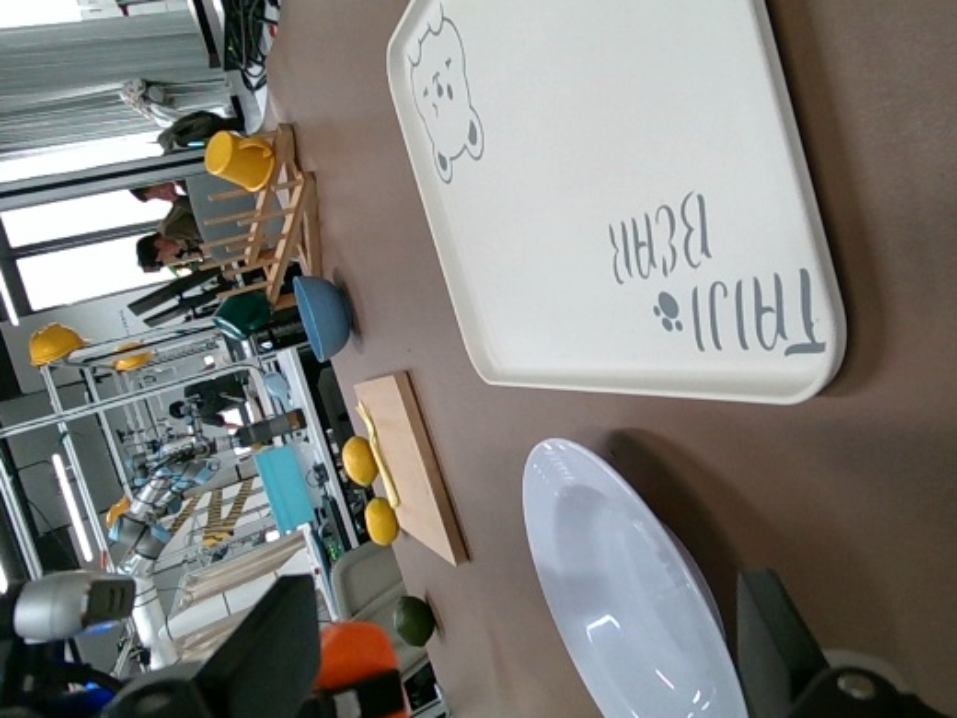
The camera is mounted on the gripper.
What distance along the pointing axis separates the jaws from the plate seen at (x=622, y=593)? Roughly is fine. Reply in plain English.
11 inches more.
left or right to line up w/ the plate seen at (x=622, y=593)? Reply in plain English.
Right, no doubt.
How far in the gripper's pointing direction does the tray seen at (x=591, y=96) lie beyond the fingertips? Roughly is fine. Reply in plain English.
About 7 inches, forward only.
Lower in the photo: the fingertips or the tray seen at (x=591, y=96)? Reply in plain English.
In the photo, the fingertips appear lower than the tray seen at (x=591, y=96).
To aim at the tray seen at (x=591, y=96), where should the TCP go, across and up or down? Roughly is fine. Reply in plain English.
Move the gripper 1 inch right and 6 inches up.
